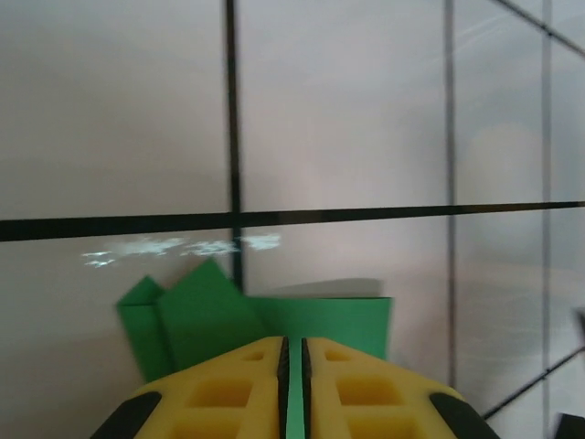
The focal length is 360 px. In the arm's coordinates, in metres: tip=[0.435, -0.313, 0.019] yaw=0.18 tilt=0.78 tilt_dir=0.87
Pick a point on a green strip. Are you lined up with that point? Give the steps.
Green strip: at (295, 416)
Spot straight below the gripper: (275, 343)
Error right in the image ≈ 0.006 m
Error up in the image ≈ -0.022 m
Image right, in the arm's axes = (cos(yaw), sin(yaw)) = (cos(0.18), sin(0.18)) = (0.984, 0.179)
Image up, in the arm's axes = (-sin(yaw), cos(yaw)) = (-0.179, 0.984)
Move = error right * image right + error up * image up = 0.006 * (0.984, 0.179) + (-0.022) * (-0.179, 0.984) = (0.010, -0.021) m
Target = tip + move = (0.435, -0.313) + (0.010, -0.021) = (0.445, -0.334) m
Distance to move = sqrt(0.010^2 + (-0.021)^2) = 0.023 m
Lined up (within 0.02 m)? 0.023 >= 0.02, so no
